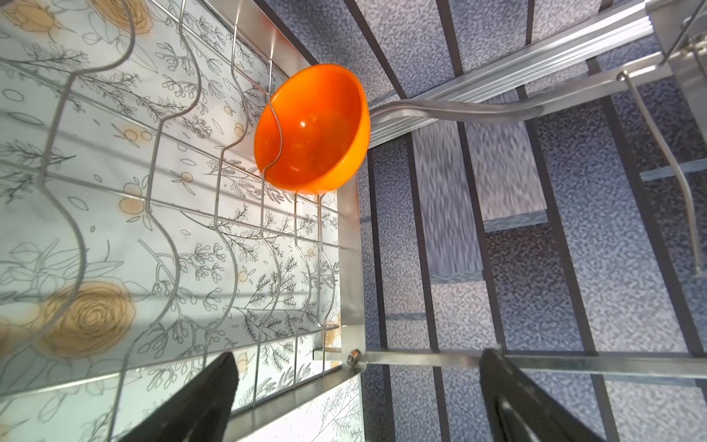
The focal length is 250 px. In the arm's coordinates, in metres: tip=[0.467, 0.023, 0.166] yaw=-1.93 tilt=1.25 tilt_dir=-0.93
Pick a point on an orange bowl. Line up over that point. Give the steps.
Orange bowl: at (320, 105)
Spot straight below the gripper: (169, 357)
Gap right in the picture ≈ 0.033 m
Gap up in the picture ≈ 0.206 m
Picture right, in the arm's axes = (cos(yaw), sin(yaw)) = (cos(-1.93), sin(-1.93)) = (-0.352, -0.936)
Picture up, in the arm's axes = (-sin(yaw), cos(yaw)) = (0.936, -0.352)
Move = gap right × picture right + gap up × picture up = 0.033 × (-0.352, -0.936) + 0.206 × (0.936, -0.352) = (0.181, -0.103) m
Goal = tip + move = (0.467, 0.023) + (0.181, -0.103) = (0.648, -0.080) m
Distance to move = √(0.181² + (-0.103)²) = 0.208 m
Lined up before moving (within 0.02 m)? 0.208 ≥ 0.02, so no
